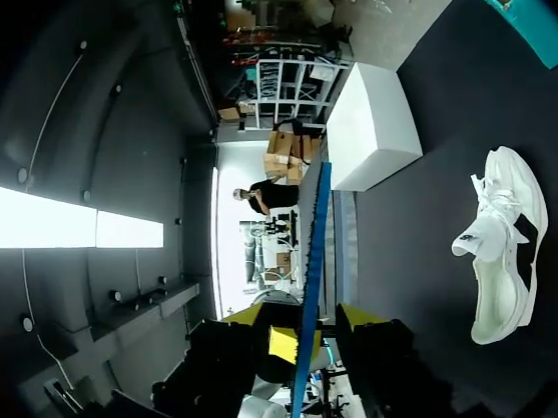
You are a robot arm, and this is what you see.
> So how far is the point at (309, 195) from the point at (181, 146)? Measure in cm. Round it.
388
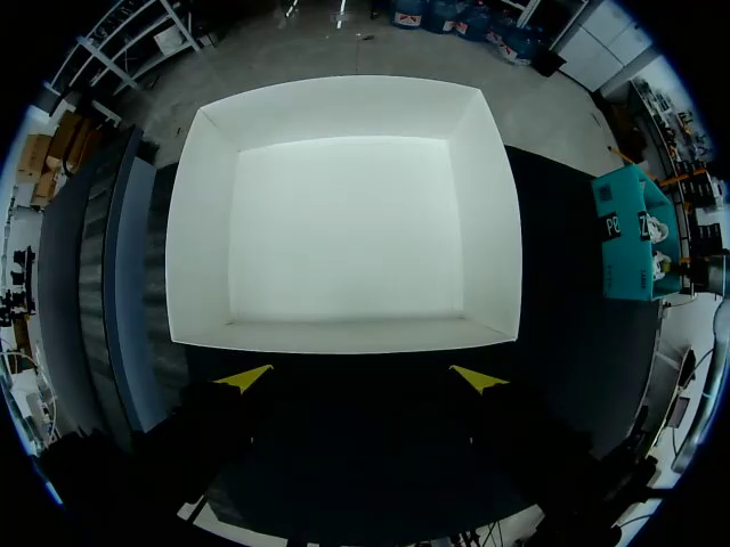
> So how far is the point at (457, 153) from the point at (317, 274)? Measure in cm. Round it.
29
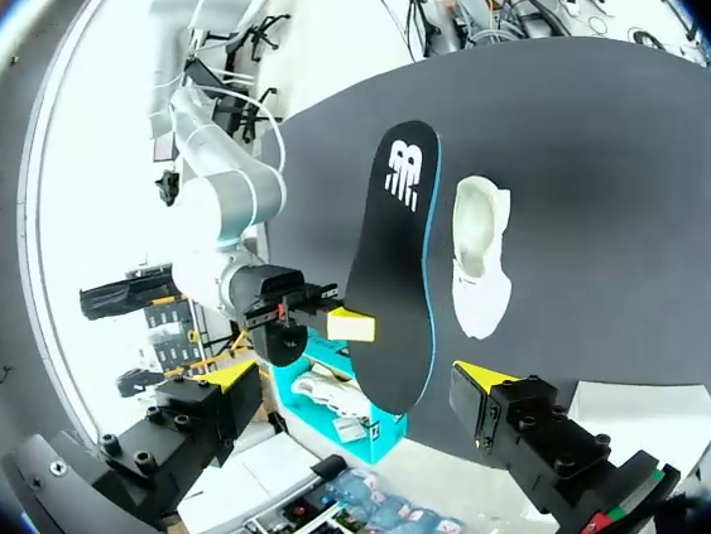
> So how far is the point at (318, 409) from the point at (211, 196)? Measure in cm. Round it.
75
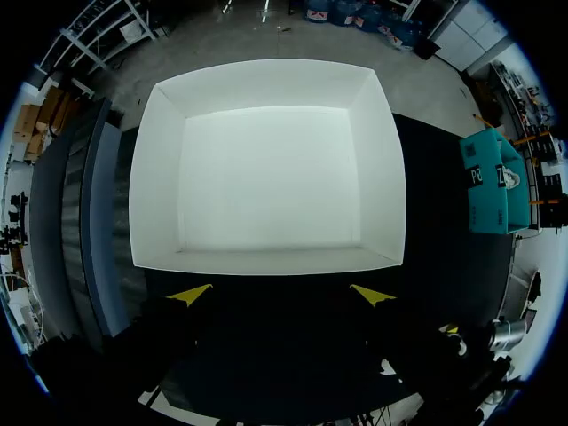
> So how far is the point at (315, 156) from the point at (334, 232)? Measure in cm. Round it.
15
